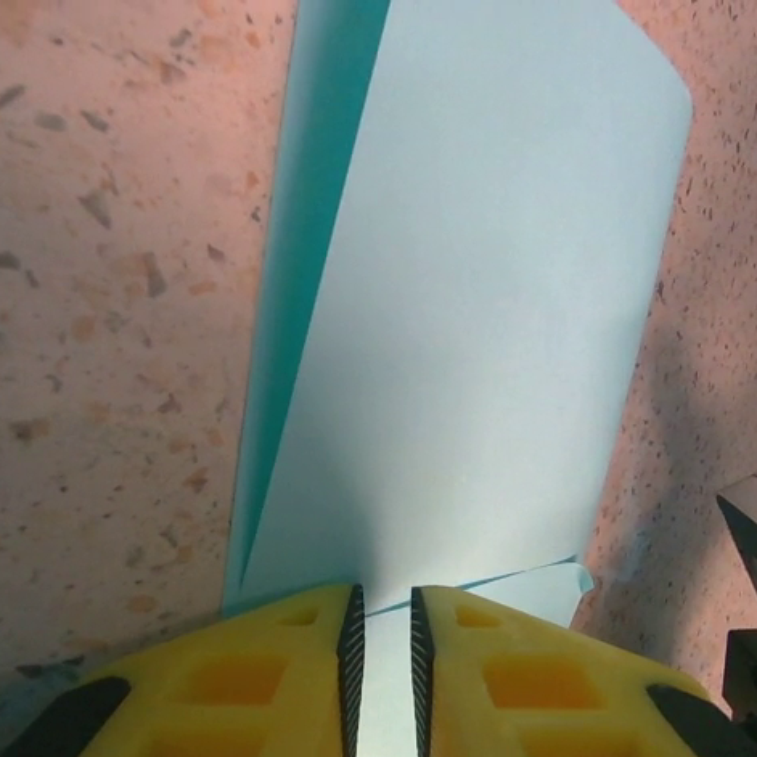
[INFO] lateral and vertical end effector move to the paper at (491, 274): Right: 1.7 cm, up: 4.1 cm.
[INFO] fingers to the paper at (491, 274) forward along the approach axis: 3.6 cm.
